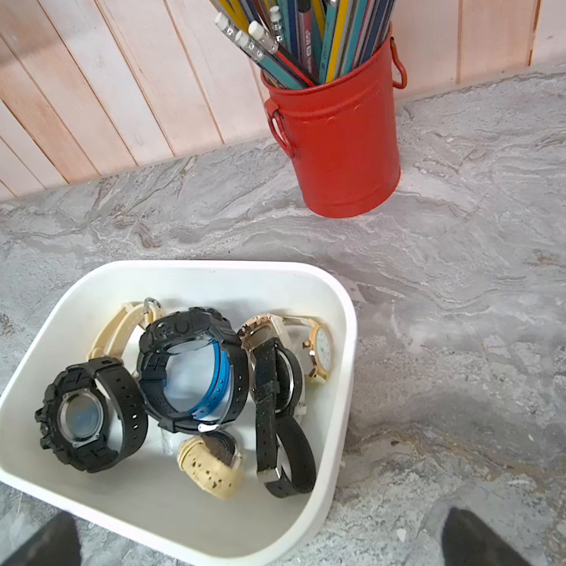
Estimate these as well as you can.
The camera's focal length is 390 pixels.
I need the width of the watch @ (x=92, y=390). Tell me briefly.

0.077 m, roughly.

